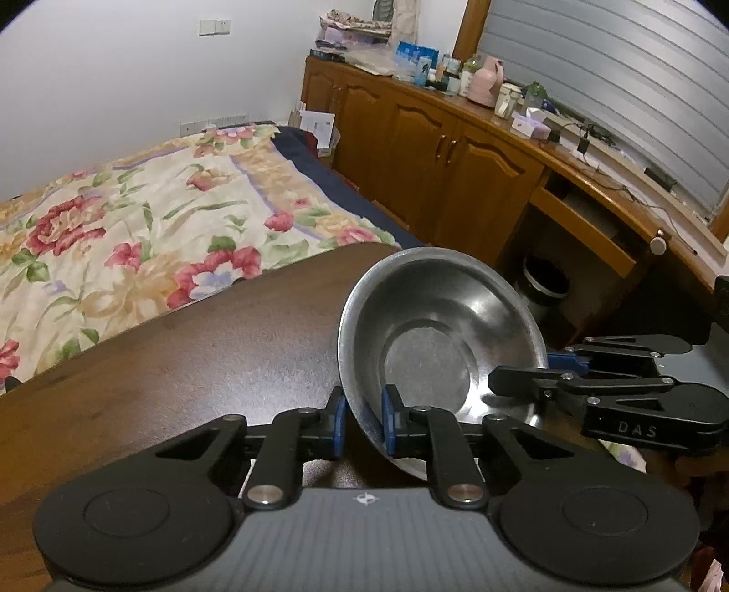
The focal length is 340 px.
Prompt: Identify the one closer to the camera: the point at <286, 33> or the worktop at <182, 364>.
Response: worktop at <182, 364>

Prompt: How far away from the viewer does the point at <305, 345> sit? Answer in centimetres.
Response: 21.8

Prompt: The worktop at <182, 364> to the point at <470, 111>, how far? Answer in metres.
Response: 1.326

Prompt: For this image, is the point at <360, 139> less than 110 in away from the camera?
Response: yes

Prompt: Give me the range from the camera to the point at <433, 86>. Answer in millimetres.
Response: 1283

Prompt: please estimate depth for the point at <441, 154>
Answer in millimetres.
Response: 1229

